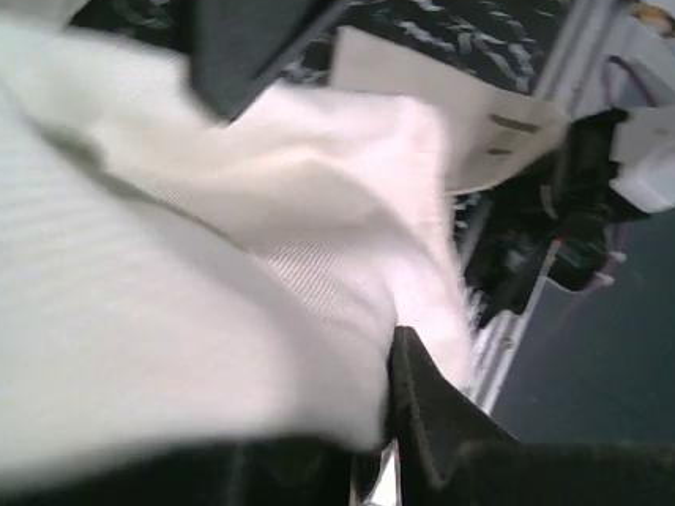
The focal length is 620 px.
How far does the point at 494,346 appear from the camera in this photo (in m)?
0.551

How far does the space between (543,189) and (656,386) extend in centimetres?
25.9

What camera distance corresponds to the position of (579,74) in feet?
2.117

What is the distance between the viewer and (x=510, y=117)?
1.939ft

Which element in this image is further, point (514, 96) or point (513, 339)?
point (514, 96)

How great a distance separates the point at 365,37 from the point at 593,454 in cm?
55.2

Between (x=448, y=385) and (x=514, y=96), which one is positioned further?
(x=514, y=96)

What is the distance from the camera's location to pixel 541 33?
2.084ft

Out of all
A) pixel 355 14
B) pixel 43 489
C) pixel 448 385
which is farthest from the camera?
pixel 355 14

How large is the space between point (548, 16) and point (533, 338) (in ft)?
1.123

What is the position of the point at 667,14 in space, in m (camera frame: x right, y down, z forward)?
(0.375, -0.271, 0.675)

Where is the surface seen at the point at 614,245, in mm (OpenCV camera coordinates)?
(286, -8, 620)

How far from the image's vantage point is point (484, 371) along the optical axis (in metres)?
0.543

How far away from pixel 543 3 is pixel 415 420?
0.661 meters

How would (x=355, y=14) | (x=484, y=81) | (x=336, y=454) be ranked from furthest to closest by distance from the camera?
(x=484, y=81)
(x=355, y=14)
(x=336, y=454)

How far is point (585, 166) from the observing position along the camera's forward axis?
46.2cm

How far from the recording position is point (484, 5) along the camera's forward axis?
61.4 cm

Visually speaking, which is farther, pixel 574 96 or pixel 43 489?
pixel 574 96

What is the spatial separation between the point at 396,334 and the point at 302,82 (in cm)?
42.6

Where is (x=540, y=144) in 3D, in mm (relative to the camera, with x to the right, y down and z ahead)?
(188, -101, 561)

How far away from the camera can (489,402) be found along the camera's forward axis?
1.772 feet

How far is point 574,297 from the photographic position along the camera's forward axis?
592 mm

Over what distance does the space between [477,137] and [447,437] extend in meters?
0.528
